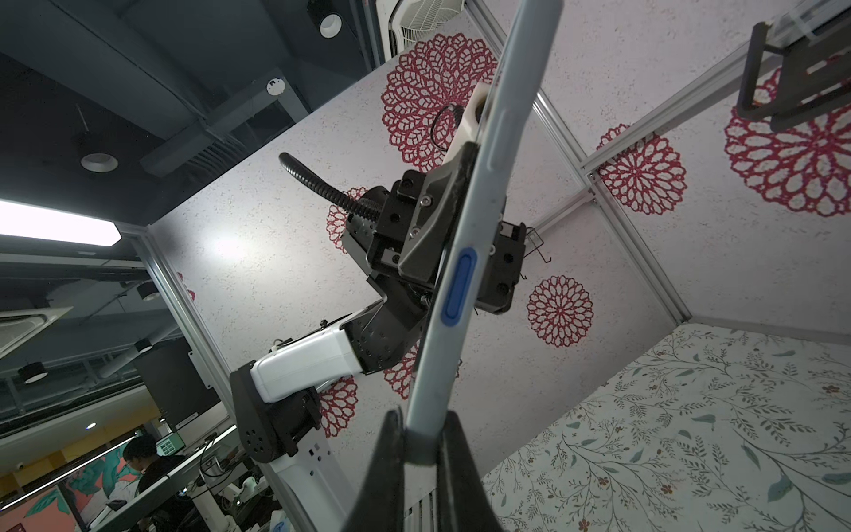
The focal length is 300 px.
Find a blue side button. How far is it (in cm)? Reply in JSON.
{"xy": [458, 287], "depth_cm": 8.3}
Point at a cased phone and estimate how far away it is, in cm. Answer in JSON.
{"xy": [465, 221], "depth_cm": 8.4}
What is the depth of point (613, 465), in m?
0.498
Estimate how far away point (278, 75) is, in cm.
245.6
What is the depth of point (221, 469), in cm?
82.6
